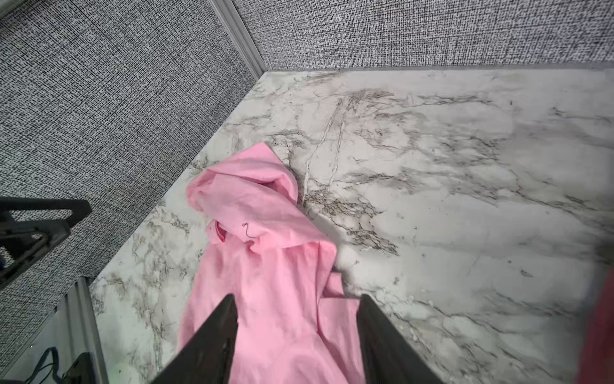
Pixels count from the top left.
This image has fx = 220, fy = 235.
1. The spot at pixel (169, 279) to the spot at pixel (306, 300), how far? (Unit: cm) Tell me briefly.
Estimated: 29.8 centimetres.
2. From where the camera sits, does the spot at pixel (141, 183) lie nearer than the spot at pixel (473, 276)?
no
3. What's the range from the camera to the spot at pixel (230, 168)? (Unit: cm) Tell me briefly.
I'd estimate 42.6 centimetres.
